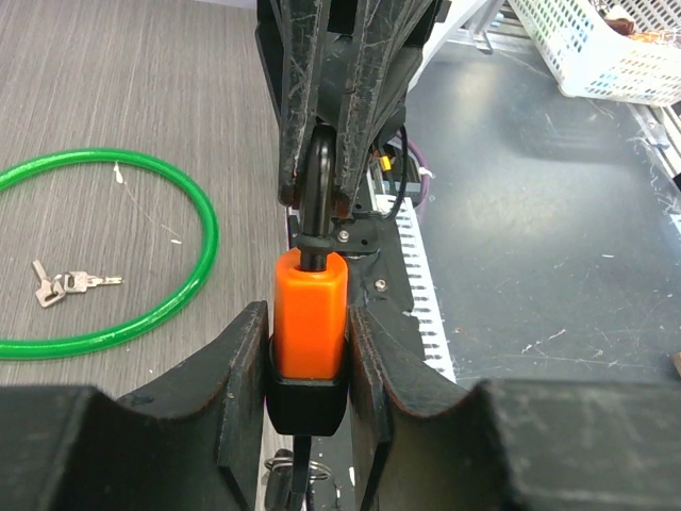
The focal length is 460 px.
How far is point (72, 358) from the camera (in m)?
0.32
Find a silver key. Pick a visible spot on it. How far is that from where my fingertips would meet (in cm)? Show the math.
Where the fingertips would meet: pixel (303, 313), depth ≈ 14.9 cm
Silver key: pixel (79, 281), depth ≈ 34.6 cm
Ahead = object depth − fingertip depth = 34.6 − 14.9 = 19.7 cm
Right of the fingertips ≈ -17.4 cm
Down from the fingertips ≈ 0.0 cm
Straight-line distance = √(ahead² + right² + down²) = √(19.7² + (-17.4)² + 0.0²) = 26.3 cm
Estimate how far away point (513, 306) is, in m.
0.42
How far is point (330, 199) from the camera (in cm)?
11.5
